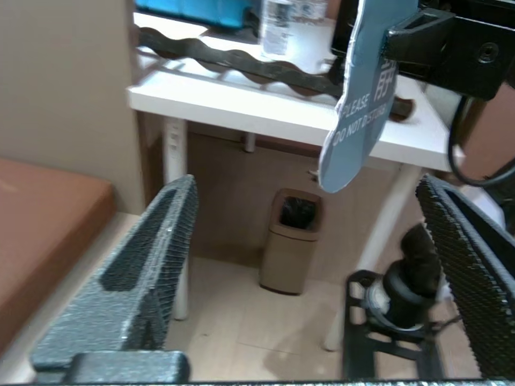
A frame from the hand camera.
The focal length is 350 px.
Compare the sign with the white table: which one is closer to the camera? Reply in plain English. Between the white table and the sign, the nearer to the camera turns out to be the sign.
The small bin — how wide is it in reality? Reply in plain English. Edge to edge, the small bin spans 15.0 cm.
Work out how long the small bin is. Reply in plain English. End to end, the small bin spans about 35.3 cm.
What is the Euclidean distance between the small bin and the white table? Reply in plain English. A straight line from the small bin to the white table would be 52.7 cm long.
